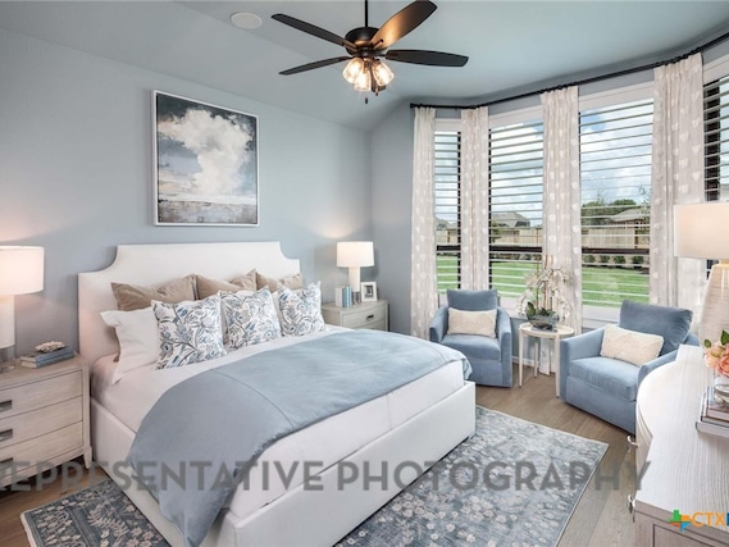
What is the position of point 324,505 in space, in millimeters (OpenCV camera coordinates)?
(-179, 1045, 1857)

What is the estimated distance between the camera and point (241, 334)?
290cm

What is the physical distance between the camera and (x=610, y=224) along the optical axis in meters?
3.90

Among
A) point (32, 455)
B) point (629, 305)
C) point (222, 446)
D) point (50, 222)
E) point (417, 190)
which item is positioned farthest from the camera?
point (417, 190)

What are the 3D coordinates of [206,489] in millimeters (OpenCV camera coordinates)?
(-608, 836, 1595)

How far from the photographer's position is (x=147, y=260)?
3158 millimetres

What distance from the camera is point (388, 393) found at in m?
2.28

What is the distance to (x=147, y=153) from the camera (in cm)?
323

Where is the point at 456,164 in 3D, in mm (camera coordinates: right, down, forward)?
(1073, -1266, 4777)

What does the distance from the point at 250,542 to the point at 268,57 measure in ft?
11.4

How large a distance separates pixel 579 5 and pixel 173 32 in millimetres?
2884

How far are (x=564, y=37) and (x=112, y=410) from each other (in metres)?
4.22

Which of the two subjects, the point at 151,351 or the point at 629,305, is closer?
the point at 151,351

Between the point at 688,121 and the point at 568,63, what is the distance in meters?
1.13

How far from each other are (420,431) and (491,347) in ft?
5.51

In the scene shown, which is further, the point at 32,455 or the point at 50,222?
the point at 50,222

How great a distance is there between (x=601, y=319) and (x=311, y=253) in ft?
9.96

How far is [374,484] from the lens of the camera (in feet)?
6.94

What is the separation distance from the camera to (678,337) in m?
3.10

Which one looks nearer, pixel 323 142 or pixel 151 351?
pixel 151 351

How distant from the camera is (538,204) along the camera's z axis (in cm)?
434

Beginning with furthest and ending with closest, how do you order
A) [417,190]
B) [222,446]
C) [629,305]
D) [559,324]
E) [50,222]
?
[417,190]
[559,324]
[629,305]
[50,222]
[222,446]

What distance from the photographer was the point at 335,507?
6.26ft
